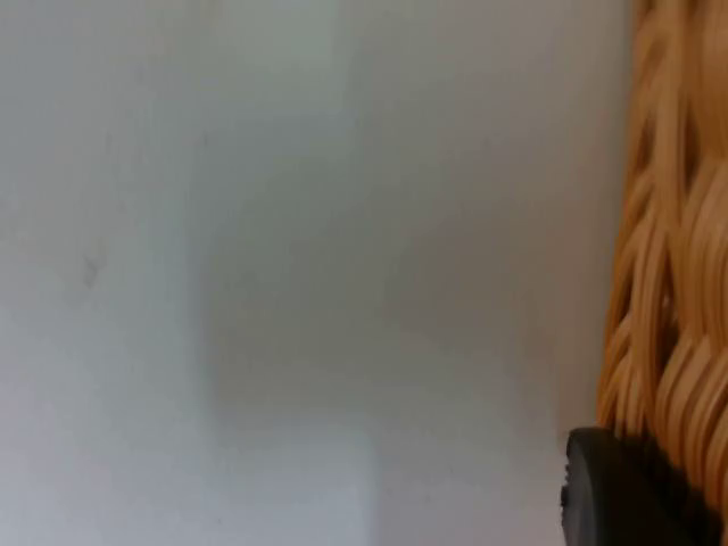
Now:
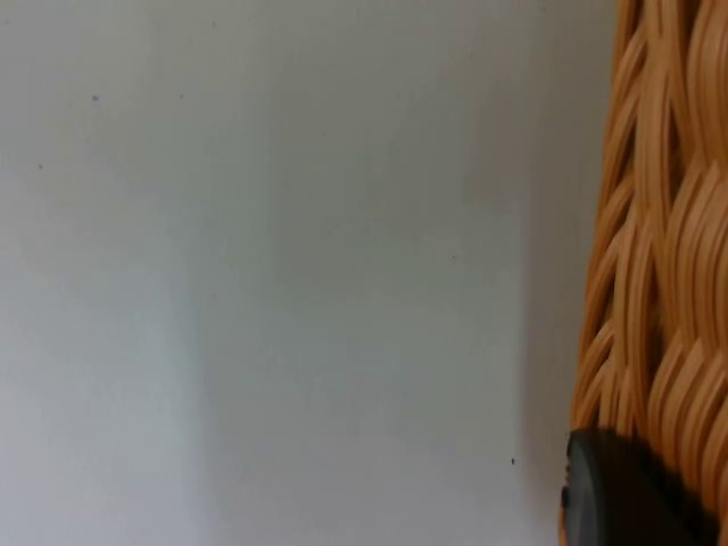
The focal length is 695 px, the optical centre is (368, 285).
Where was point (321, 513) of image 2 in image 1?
out of view
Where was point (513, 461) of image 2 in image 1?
out of view
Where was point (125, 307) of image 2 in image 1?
out of view
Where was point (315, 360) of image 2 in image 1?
out of view
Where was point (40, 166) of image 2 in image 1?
out of view
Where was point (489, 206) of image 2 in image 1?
out of view
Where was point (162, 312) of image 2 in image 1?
out of view
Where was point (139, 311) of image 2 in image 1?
out of view
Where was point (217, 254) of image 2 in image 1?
out of view
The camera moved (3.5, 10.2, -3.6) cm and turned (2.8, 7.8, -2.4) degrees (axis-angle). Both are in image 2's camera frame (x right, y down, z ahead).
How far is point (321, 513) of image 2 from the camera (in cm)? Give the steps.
Match in image 1: out of view, so can't triangulate
Estimated depth ≈ 21.2 cm
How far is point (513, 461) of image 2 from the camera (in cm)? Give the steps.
Match in image 1: out of view, so can't triangulate
Estimated depth ≈ 23.1 cm
